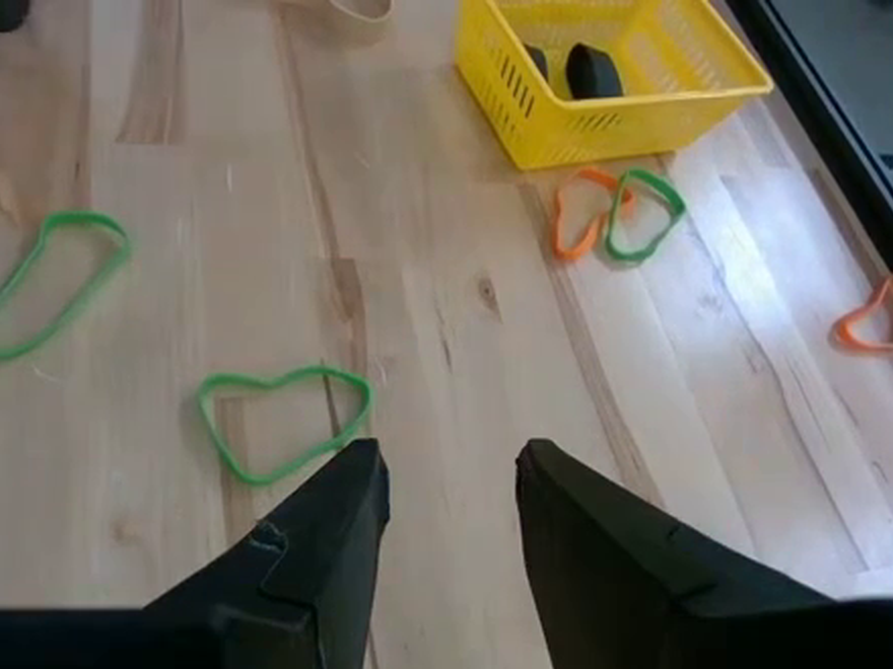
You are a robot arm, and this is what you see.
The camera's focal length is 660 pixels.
The lateral and vertical move bringing the gripper in line with the yellow basket located at <565, 126> is 2.7 inches to the right and 1.9 inches up.
The fingertips would come level with the yellow basket located at <565, 126> after a forward move of 9.6 inches.
